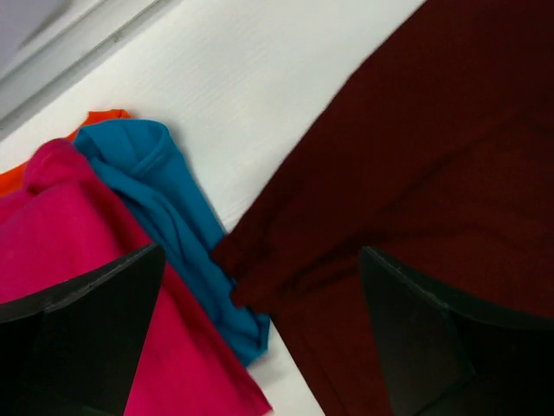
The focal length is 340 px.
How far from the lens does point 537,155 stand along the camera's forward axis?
0.241 metres

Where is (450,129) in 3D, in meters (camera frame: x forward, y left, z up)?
(0.243, -0.128, 0.061)

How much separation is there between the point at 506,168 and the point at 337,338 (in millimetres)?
182

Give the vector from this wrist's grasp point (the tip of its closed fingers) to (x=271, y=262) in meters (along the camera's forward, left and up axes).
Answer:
(0.099, -0.004, -0.019)

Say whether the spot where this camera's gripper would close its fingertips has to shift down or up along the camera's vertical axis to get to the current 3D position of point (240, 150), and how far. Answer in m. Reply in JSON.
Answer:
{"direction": "up", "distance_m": 0.067}

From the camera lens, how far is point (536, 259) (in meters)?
0.248

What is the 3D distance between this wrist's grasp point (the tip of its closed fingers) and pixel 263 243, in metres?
0.111

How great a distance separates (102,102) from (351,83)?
20.1cm

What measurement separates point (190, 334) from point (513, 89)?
0.916 ft

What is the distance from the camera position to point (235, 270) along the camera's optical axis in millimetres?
265

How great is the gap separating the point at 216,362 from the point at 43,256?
12.5 centimetres

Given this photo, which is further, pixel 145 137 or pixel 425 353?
pixel 145 137

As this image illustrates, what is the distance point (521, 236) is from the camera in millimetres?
248

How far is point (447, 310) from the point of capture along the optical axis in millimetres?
77

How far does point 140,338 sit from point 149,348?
0.095 m

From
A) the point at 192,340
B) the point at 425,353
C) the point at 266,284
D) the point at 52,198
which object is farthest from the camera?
the point at 266,284

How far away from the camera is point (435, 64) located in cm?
23.8

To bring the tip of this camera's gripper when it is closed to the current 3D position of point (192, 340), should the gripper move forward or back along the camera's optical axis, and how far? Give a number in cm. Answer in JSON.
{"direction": "forward", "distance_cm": 6.8}

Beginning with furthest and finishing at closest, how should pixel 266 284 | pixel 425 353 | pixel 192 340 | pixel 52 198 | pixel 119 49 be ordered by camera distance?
pixel 119 49, pixel 266 284, pixel 192 340, pixel 52 198, pixel 425 353

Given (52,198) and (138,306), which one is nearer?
(138,306)

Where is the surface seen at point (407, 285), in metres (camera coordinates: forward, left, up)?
(0.097, -0.039, -0.021)

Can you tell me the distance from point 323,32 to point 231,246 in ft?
0.584

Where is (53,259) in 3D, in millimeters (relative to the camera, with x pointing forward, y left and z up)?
(198, 130, -27)

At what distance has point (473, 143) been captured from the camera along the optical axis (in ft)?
0.805

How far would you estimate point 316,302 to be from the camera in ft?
0.896

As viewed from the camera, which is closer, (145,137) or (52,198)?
(52,198)

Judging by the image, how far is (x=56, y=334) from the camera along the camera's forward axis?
0.077m
